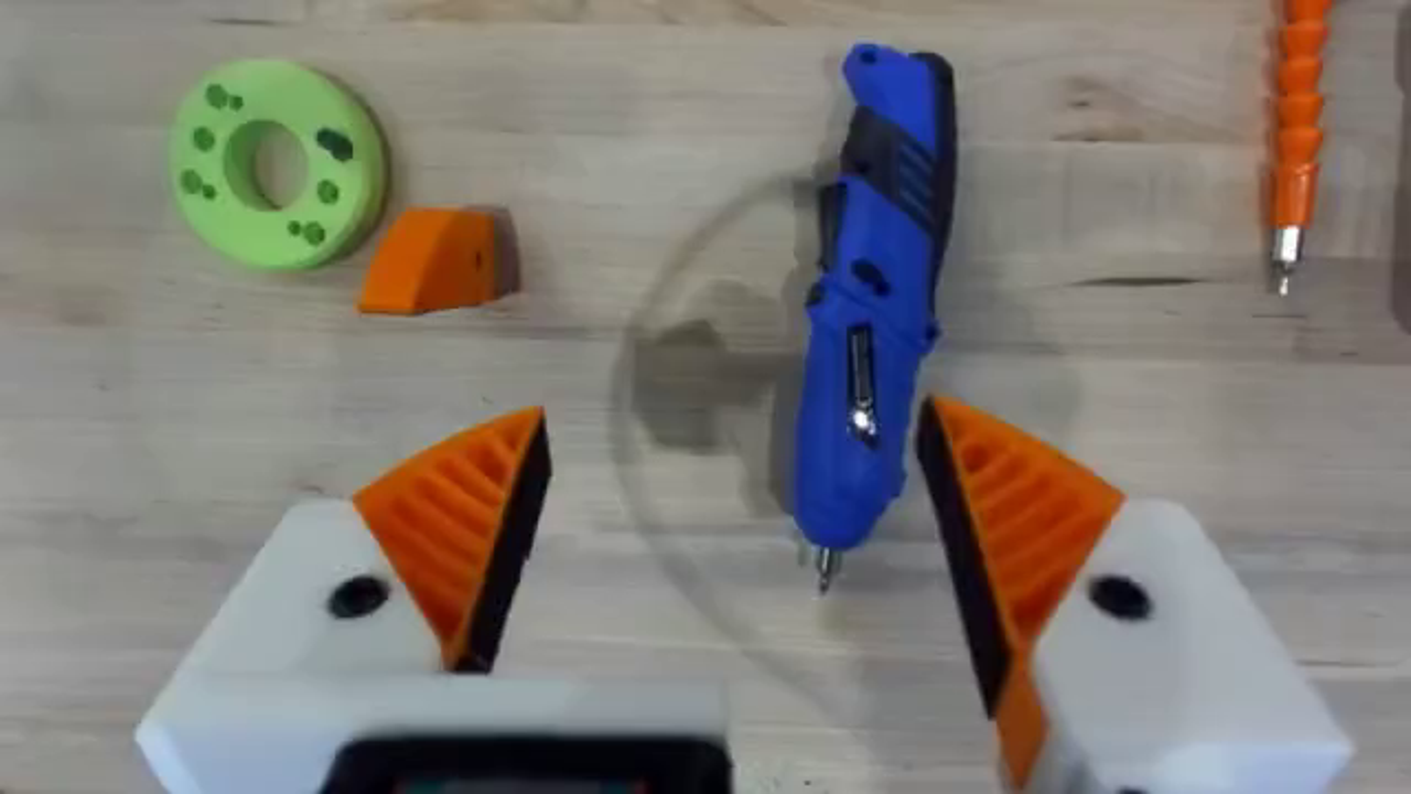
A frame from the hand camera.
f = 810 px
depth reading for the screwdriver near column 876, row 314: 0.318 m
the screwdriver near column 876, row 314 width across: 0.053 m
the screwdriver near column 876, row 314 long side: 0.201 m
